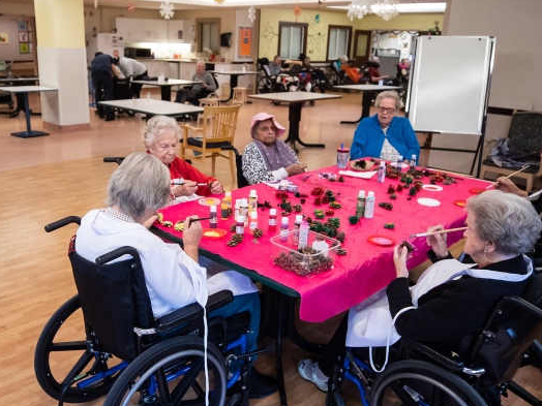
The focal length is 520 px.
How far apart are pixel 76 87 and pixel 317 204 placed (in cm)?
720

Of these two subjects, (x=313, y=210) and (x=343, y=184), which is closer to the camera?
(x=313, y=210)

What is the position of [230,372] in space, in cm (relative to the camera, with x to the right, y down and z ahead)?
(-19, 76, 232)

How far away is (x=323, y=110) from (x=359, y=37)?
26.4ft

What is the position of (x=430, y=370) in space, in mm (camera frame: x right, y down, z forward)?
(539, 575, 1830)

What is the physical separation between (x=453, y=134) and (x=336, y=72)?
32.2 ft

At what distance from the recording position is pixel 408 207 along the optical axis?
3.01 metres

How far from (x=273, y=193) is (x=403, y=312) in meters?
1.30

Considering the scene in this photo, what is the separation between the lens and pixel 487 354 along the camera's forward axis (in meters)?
1.83

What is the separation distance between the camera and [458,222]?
2937 mm

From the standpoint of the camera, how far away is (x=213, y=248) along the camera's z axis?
2.25 metres

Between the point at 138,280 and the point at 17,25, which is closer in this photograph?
the point at 138,280

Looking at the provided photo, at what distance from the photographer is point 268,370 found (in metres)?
2.71

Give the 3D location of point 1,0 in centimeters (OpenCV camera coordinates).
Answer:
(-720, -540, 1355)

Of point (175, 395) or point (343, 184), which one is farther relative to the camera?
point (343, 184)

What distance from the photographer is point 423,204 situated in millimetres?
3078

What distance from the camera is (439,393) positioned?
73.3 inches

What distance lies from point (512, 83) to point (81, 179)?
197 inches

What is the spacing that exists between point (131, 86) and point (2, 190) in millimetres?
6174

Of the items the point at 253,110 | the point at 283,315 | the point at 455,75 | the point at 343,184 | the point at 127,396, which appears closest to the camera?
the point at 127,396

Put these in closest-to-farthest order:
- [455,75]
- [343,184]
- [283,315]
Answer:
[283,315]
[343,184]
[455,75]

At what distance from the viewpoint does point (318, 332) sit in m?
3.10

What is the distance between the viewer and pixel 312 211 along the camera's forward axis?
9.22 feet
